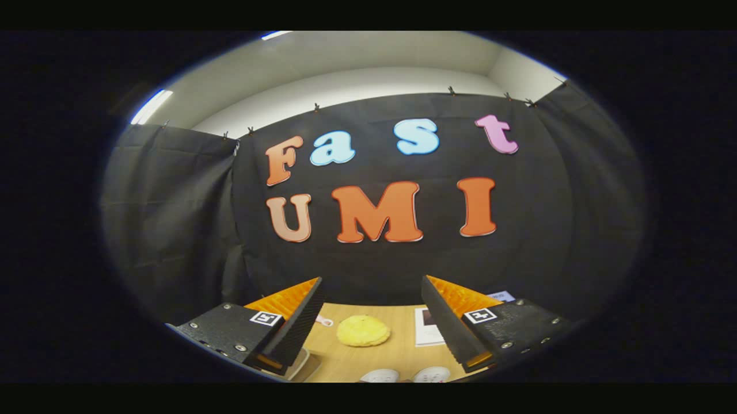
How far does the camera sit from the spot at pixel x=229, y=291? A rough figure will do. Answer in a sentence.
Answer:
I'd estimate 77 cm.
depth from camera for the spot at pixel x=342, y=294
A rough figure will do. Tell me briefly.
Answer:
78 cm from the camera.
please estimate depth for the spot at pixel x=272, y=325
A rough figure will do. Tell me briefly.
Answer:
Around 6 cm.
